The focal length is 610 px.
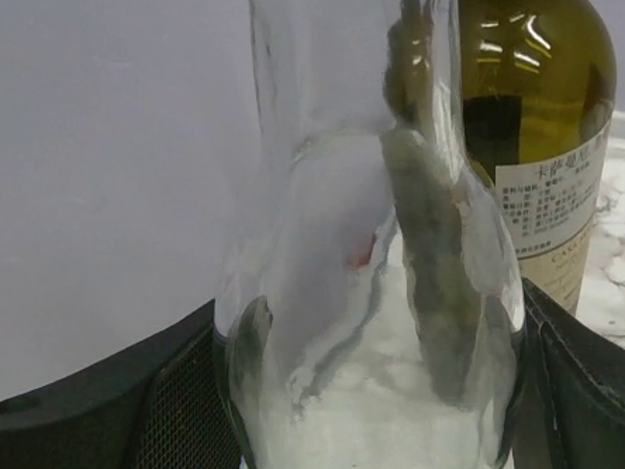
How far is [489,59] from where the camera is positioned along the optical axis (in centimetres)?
16.6

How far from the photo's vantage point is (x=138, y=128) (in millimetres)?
245

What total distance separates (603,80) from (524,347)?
4.15 inches

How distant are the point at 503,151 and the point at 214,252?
6.54 inches

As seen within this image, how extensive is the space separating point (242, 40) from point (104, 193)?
98 mm

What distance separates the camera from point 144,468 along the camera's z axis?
0.080 meters

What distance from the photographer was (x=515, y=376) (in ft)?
0.366

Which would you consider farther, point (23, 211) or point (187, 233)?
point (187, 233)

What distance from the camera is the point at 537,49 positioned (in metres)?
0.164

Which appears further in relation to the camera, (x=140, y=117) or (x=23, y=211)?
(x=140, y=117)

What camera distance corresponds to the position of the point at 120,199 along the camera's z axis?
24.5 centimetres

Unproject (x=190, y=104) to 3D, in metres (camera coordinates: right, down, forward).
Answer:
(-0.050, -0.055, 0.266)

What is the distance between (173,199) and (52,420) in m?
0.204

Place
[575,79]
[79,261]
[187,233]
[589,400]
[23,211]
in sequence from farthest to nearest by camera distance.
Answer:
[187,233]
[79,261]
[23,211]
[575,79]
[589,400]

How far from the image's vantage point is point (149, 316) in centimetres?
27.4

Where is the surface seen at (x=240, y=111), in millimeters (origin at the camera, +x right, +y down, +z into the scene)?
(-33, -58, 296)

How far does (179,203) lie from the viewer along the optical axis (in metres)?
0.274

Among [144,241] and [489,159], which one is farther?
[144,241]

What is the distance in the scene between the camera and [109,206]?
0.242m

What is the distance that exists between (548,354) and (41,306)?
18.7 cm

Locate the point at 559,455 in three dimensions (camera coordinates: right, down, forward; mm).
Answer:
(36, 32, 85)

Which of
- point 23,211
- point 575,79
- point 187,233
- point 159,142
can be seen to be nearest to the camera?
point 575,79

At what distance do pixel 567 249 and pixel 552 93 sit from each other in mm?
69
